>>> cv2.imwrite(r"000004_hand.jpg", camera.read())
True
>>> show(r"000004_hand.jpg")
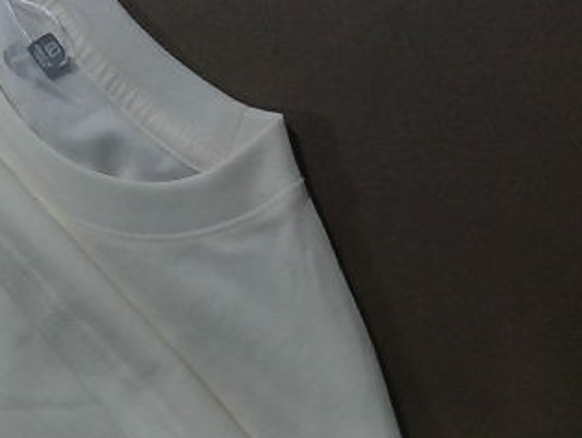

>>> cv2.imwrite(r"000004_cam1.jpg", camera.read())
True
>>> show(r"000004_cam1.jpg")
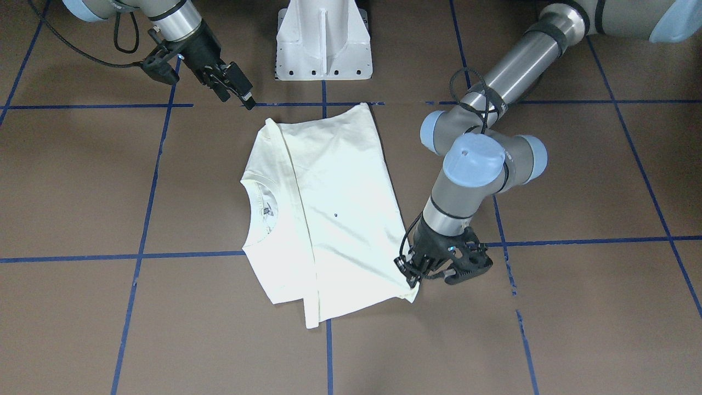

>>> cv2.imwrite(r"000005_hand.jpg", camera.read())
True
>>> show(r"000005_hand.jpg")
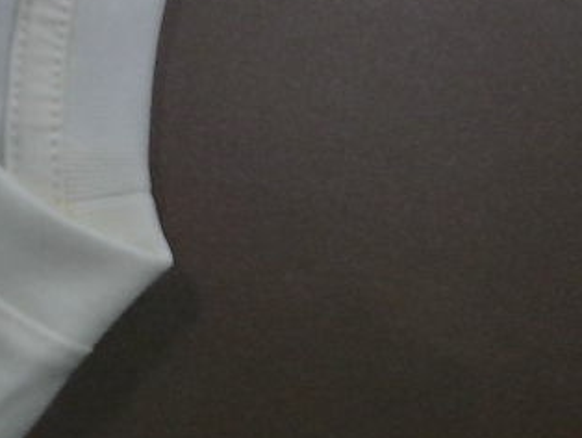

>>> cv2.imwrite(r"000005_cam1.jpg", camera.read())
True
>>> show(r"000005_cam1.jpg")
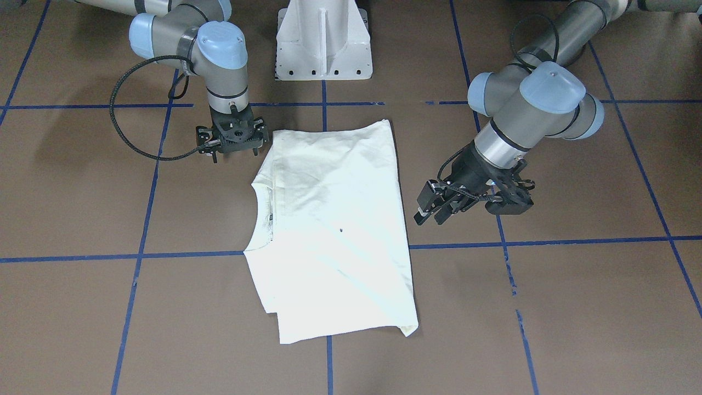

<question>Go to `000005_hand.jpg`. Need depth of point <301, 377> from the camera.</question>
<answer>174mm.</answer>
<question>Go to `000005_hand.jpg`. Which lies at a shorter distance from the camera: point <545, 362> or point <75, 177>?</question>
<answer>Point <75, 177>.</answer>
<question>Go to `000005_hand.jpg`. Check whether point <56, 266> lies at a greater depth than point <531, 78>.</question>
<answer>No.</answer>
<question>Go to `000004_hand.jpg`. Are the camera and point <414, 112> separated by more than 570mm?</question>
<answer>No.</answer>
